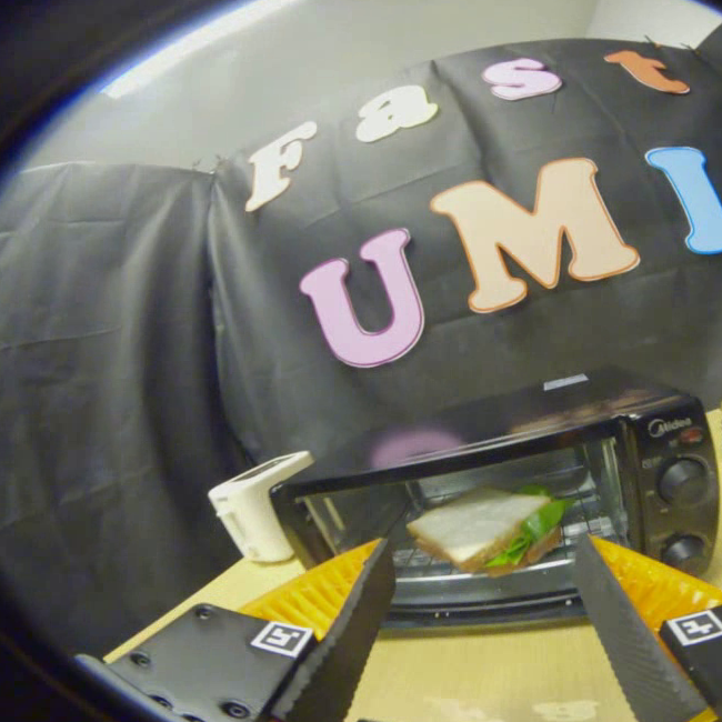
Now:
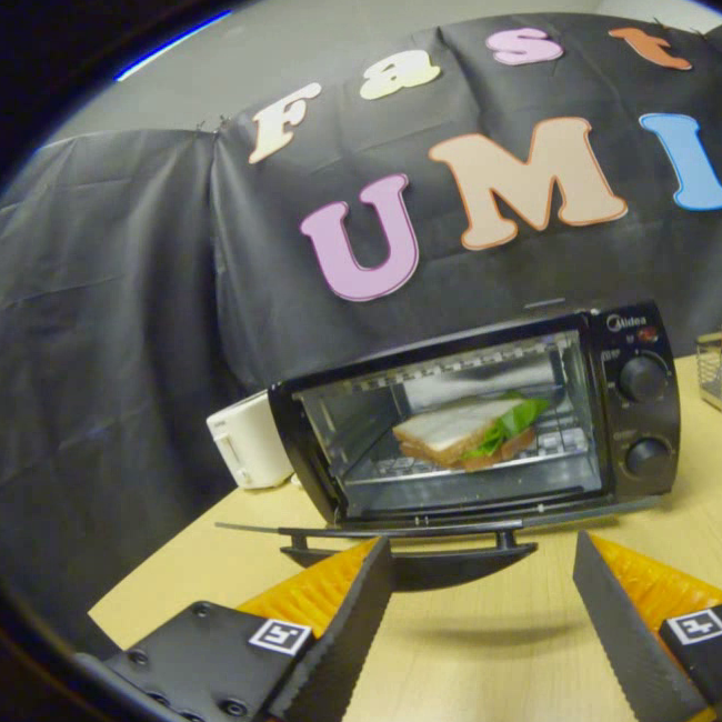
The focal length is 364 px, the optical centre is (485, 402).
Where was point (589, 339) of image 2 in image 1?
[626, 444]
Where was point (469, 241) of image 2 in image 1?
[476, 304]
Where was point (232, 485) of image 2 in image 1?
[239, 556]
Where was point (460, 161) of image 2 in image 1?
[463, 213]
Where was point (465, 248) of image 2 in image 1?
[473, 311]
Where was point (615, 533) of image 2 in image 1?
hidden
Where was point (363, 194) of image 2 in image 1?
[364, 251]
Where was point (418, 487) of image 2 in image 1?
[438, 583]
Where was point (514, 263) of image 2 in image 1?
[525, 326]
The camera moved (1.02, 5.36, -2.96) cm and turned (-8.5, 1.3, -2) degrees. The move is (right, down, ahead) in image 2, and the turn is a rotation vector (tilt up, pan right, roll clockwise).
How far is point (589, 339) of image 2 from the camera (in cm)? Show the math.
Same point in image 1: (626, 444)
Lens distortion: too large to triangulate
Depth ≈ 25.0 cm
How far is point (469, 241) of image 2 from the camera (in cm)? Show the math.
Same point in image 1: (476, 304)
Lens distortion: too large to triangulate
Depth ≈ 69.9 cm
